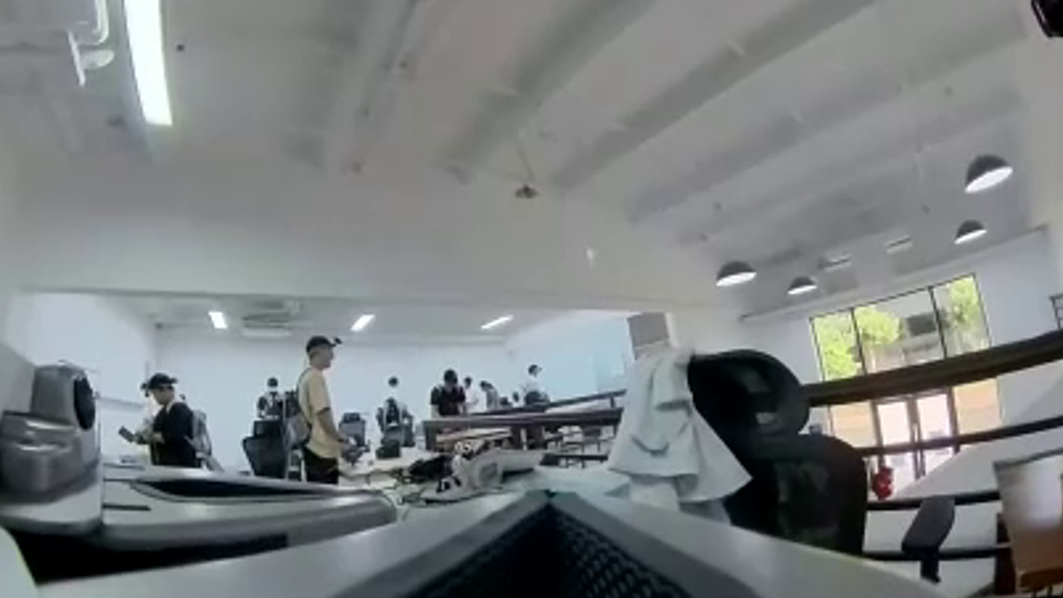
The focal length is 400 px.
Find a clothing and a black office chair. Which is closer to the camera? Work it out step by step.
Clothing: at (680, 424), depth ~ 65.4 cm
Black office chair: at (799, 459), depth ~ 57.1 cm
Depths: 57.1 < 65.4
Closer to the camera: black office chair
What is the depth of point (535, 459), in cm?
205.6
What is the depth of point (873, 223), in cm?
586.2
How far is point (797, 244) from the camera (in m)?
6.640
